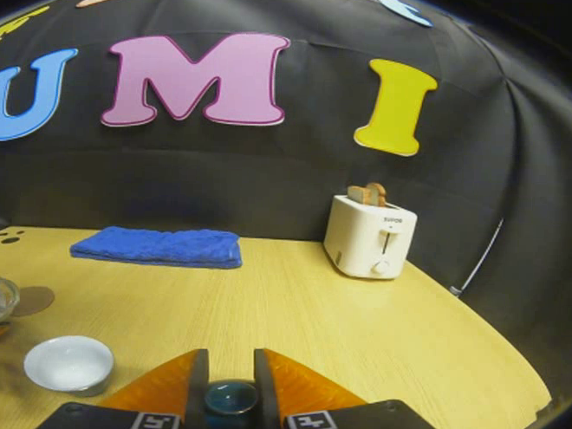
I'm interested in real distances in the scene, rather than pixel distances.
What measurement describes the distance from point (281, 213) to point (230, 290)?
29.3 cm

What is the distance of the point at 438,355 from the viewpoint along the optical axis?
0.280 meters

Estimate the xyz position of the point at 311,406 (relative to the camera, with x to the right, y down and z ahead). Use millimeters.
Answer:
(13, 74, 75)

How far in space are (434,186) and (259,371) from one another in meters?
0.703

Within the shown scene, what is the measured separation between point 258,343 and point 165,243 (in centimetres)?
34.6

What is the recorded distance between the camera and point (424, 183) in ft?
2.134

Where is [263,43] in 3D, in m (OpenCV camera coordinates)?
(-0.023, -0.437, 0.513)

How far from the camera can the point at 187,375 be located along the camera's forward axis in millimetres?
92

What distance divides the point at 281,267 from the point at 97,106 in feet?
1.937

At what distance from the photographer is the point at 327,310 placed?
15.02 inches

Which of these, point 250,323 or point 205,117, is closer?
point 250,323

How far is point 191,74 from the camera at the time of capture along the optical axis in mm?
514

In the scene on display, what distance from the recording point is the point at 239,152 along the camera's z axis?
590 millimetres

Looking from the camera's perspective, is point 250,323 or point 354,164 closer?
point 250,323

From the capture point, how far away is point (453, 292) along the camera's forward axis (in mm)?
752

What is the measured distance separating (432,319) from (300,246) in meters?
0.366

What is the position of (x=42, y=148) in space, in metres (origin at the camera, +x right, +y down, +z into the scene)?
(-0.597, -0.227, 0.487)

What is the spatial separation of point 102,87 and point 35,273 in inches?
19.49

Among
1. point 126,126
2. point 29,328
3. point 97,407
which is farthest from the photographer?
point 126,126

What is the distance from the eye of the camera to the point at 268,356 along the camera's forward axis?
12.4 centimetres

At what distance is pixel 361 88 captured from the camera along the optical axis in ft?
1.861

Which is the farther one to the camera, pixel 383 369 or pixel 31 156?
pixel 31 156

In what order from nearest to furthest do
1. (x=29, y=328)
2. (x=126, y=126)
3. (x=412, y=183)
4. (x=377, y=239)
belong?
(x=29, y=328), (x=377, y=239), (x=126, y=126), (x=412, y=183)
